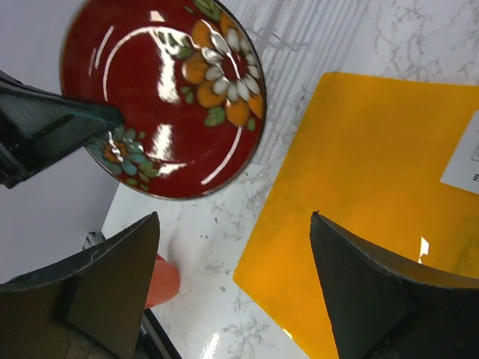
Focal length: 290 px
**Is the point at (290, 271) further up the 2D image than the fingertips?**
no

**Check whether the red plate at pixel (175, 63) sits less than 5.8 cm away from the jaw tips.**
no

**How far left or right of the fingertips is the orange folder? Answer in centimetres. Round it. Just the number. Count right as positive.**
16

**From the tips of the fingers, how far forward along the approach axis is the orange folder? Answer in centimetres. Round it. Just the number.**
16

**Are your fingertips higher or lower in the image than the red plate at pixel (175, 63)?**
lower

